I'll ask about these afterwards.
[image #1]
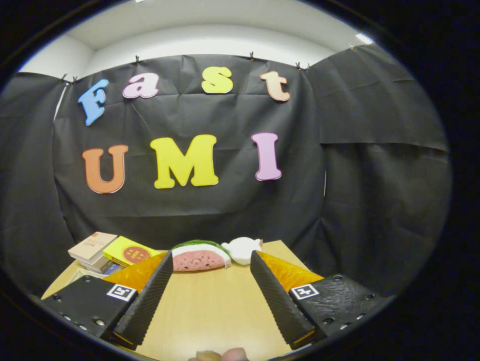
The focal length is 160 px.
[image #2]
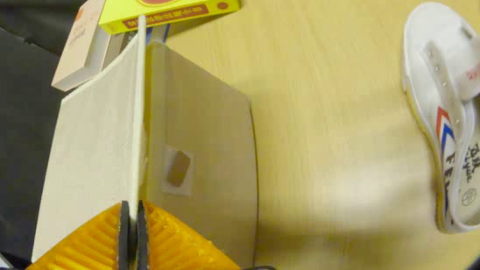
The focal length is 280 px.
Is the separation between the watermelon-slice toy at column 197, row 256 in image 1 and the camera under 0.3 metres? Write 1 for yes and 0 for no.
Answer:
0
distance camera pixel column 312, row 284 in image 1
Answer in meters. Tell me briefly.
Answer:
Maybe 0.073 metres.
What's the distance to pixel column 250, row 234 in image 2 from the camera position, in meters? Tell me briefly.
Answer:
Pixel column 250, row 234 in image 2 sits about 0.295 metres away.
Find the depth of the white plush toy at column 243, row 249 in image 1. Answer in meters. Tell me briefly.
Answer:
0.631 metres or so.
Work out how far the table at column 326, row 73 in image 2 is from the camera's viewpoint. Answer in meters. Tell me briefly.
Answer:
0.322 metres.
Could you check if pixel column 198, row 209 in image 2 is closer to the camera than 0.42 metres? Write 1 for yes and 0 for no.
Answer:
1
